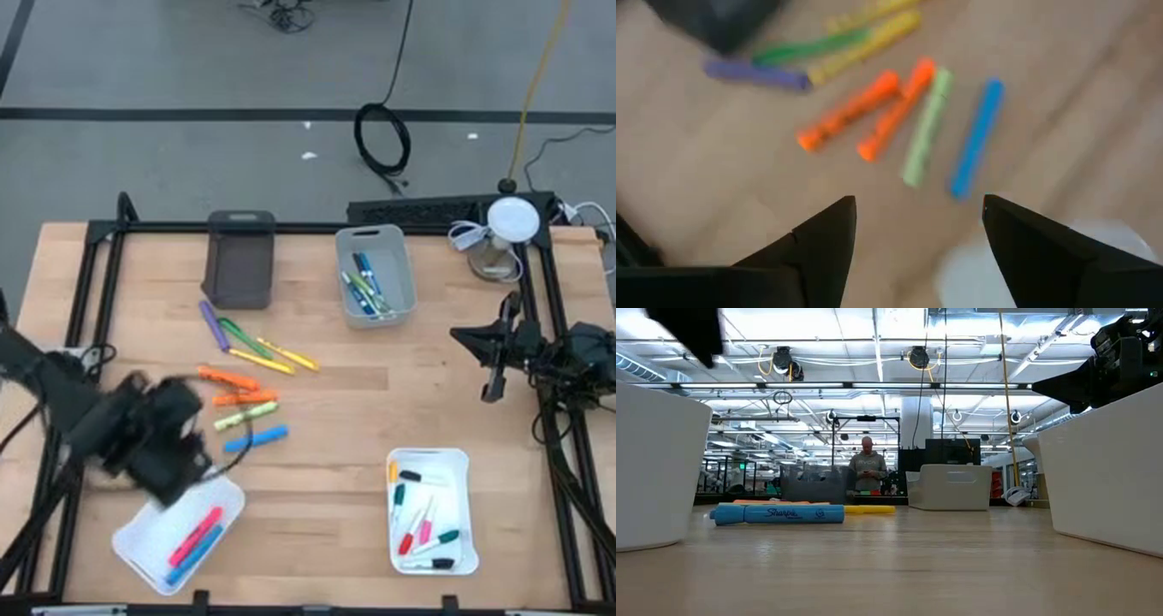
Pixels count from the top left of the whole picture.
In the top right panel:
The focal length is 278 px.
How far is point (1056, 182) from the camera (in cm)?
27.0
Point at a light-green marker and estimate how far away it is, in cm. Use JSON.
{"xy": [927, 127], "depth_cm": 28.7}
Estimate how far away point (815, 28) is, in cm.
31.2
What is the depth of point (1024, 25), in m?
0.294
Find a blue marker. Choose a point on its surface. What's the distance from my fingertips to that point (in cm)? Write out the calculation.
Where the fingertips would meet: at (917, 205), depth ≈ 11.0 cm
Blue marker: at (977, 136), depth ≈ 27.9 cm
Ahead = object depth − fingertip depth = 27.9 − 11.0 = 16.9 cm
Right of the fingertips ≈ 7.6 cm
Down from the fingertips ≈ -4.0 cm
Total distance = √(ahead² + right² + down²) = √(16.9² + 7.6² + (-4.0)²) = 19.0 cm
